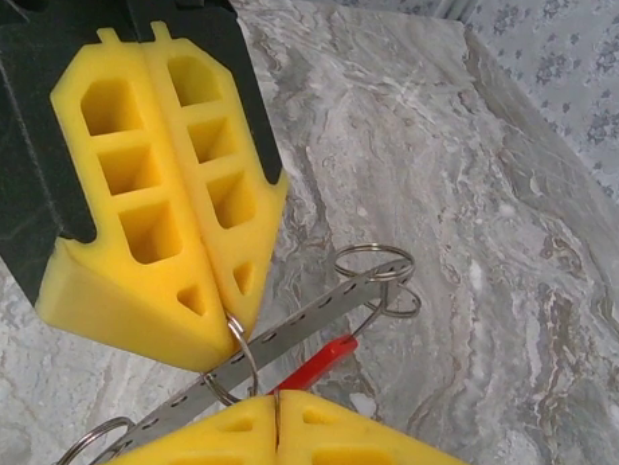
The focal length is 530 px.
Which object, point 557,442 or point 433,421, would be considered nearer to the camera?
point 433,421

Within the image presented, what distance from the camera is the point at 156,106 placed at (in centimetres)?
9.6

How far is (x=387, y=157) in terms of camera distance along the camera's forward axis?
53.8 cm

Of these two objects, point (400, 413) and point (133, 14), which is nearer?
point (133, 14)

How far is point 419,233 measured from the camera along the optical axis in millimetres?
484

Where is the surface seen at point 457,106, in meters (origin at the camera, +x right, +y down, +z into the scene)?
(0.178, -0.153, 0.649)

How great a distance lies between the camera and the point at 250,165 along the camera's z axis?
0.357 ft

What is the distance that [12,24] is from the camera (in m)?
0.081

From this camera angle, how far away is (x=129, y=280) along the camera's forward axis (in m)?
0.088

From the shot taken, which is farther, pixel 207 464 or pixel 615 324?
pixel 615 324

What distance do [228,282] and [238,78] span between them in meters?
0.043

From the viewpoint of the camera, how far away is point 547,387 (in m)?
0.423

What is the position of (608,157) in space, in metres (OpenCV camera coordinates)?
(0.368, -0.092, 0.669)

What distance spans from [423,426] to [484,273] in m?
0.169

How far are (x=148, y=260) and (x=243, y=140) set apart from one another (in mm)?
31

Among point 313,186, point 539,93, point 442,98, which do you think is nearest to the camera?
point 313,186

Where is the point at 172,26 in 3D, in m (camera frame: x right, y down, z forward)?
(-0.027, -0.041, 0.101)

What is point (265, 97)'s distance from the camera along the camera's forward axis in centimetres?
53.2

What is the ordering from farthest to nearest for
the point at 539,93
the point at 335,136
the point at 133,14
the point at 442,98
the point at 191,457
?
the point at 539,93, the point at 442,98, the point at 335,136, the point at 133,14, the point at 191,457

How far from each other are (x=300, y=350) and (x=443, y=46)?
1.781 feet

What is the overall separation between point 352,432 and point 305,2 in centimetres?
70.1

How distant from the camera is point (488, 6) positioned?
81.6 cm

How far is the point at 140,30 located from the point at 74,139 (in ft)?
0.086
